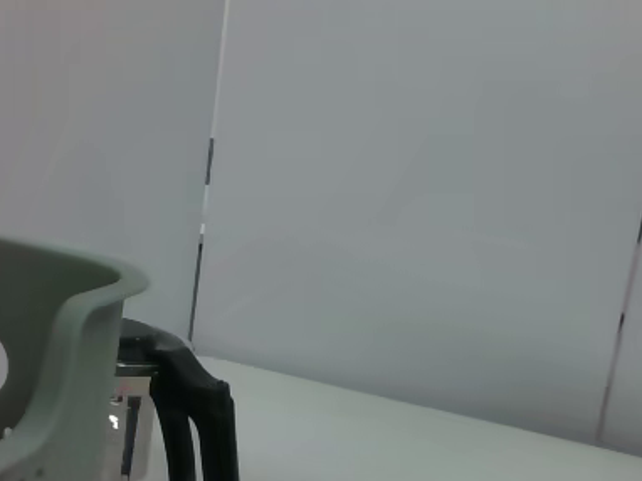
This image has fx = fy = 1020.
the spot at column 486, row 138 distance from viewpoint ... 34.7 in
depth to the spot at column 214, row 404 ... 20.4 in
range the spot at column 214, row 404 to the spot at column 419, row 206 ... 16.7 in
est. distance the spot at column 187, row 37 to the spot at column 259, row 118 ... 3.9 in
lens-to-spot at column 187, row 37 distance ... 34.3 in
